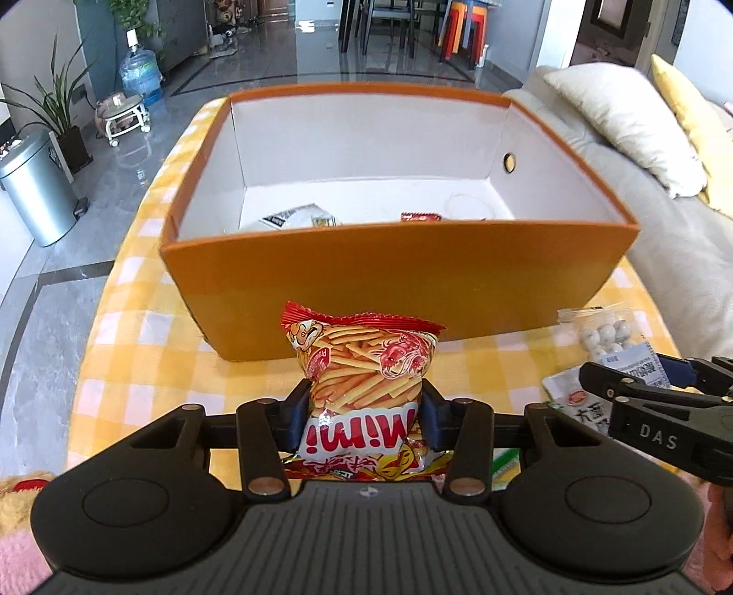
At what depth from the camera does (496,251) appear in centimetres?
16.9

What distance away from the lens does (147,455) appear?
0.196 ft

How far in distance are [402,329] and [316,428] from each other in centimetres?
5.4

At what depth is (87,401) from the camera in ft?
0.633

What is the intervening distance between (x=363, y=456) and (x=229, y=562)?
0.079m

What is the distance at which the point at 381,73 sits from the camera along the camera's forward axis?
6.130 ft

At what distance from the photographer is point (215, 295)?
164mm

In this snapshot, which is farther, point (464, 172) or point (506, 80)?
point (506, 80)

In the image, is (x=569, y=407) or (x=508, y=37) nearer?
(x=569, y=407)

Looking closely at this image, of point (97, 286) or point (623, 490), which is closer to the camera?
point (623, 490)

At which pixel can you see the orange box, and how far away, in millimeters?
[412, 275], 174 millimeters

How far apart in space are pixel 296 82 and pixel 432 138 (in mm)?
1863

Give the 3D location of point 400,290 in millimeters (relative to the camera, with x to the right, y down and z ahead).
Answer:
(17, -8, 184)

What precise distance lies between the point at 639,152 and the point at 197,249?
2.458ft

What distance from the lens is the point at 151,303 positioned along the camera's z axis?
9.58 inches

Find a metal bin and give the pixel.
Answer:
(37, 192)

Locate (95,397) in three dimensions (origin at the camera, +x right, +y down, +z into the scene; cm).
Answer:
(-21.2, 7.1, 19.5)

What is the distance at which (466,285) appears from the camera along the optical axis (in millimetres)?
189

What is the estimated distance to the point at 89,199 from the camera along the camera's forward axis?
0.985 m
